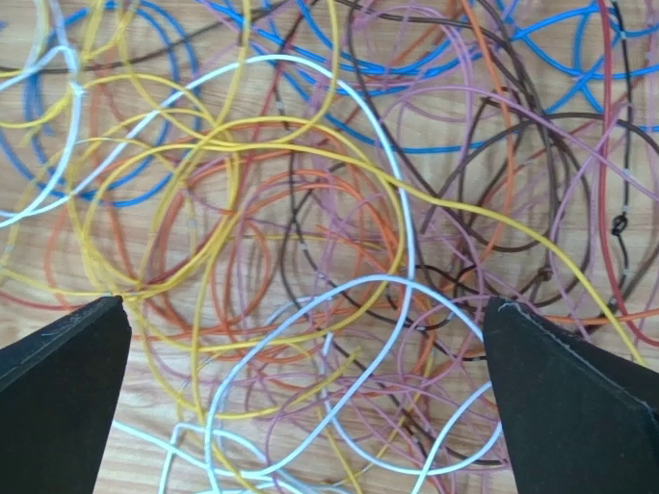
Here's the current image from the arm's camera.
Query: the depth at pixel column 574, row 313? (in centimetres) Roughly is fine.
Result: 25 cm.
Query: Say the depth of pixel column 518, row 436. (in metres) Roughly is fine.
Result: 0.13 m, roughly.
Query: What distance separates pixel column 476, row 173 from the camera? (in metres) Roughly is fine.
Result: It's roughly 0.25 m from the lens.
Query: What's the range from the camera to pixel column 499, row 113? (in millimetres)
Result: It's about 255 mm away.
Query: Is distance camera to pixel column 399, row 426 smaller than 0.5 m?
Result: yes
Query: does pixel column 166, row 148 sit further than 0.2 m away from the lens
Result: yes
